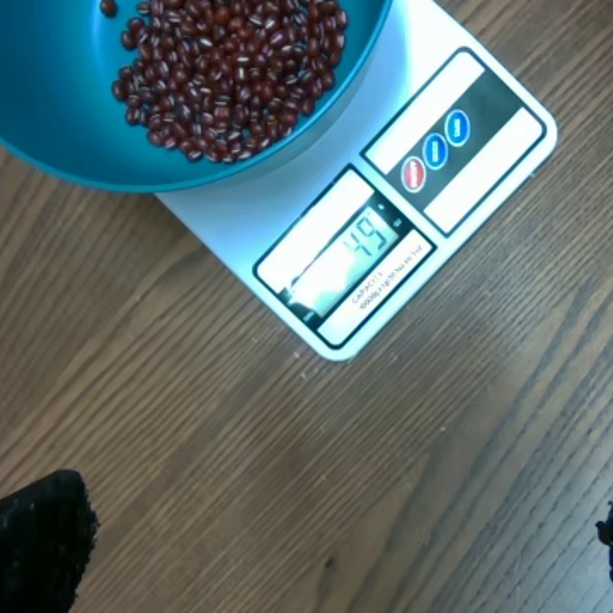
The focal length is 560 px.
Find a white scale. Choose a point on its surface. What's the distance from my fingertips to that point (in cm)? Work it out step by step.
Where the fingertips would meet: pixel (357, 503), depth ~ 9.5 cm
White scale: pixel (336, 229), depth ~ 25.4 cm
Forward = object depth - fingertip depth = 25.4 - 9.5 = 15.9 cm
Right of the fingertips ~ -1.1 cm
Down from the fingertips ~ -7.0 cm
Straight-line distance = sqrt(forward**2 + right**2 + down**2) = sqrt(15.9**2 + (-1.1)**2 + (-7.0)**2) = 17.4 cm
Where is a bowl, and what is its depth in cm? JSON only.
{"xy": [29, 53], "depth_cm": 22.3}
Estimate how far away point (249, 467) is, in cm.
27.6
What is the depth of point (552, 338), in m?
0.26
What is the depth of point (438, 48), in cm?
24.8
